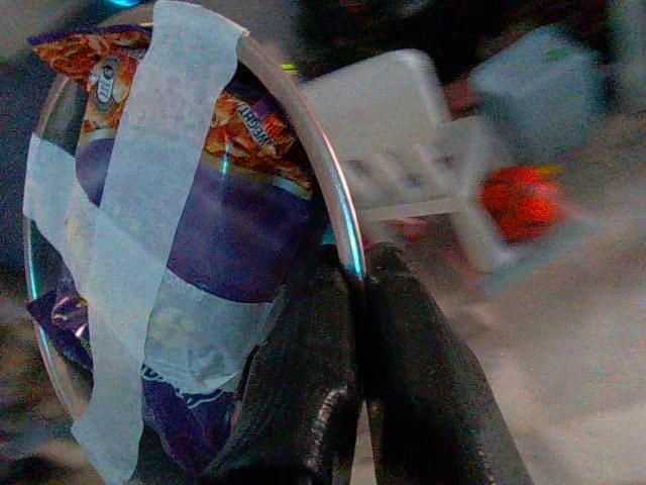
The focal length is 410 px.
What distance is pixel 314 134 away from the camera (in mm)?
94

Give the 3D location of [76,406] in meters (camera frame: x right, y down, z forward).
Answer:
(-0.106, 0.072, 0.177)

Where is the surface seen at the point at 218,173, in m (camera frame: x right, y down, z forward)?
(-0.027, -0.017, 0.108)

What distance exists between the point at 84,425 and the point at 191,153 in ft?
0.374

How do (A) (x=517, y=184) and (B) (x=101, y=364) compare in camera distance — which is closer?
(B) (x=101, y=364)

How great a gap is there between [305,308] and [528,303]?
1.006 meters

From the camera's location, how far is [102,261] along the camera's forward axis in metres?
0.129

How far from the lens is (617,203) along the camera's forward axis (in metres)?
0.961

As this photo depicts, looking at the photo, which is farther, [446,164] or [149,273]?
[446,164]

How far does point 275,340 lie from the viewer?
0.067 metres

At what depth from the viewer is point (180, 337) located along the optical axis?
11.8 centimetres

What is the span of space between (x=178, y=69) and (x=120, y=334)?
0.082 meters

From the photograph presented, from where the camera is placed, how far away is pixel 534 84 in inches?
39.33

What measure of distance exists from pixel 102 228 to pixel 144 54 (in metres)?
0.054

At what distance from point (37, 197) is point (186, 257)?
0.100m

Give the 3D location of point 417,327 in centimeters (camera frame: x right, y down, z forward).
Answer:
(1.5, 1.4, 6.4)

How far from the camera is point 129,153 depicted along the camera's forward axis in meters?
0.120

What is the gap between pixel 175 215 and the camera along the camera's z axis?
0.114 meters

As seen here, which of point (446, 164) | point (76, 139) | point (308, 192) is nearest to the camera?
point (308, 192)

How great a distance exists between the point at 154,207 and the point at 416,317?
0.083 meters

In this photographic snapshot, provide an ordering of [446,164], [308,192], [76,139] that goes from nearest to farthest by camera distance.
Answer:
[308,192], [76,139], [446,164]

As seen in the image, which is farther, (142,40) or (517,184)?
(517,184)

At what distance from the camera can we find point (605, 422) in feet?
2.552
